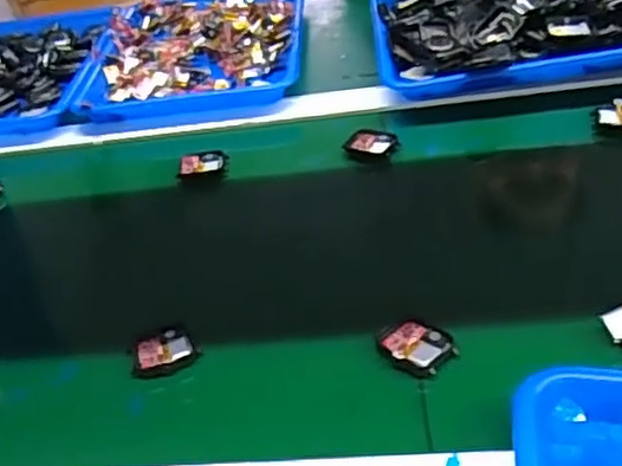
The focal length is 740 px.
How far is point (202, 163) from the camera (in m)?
0.705
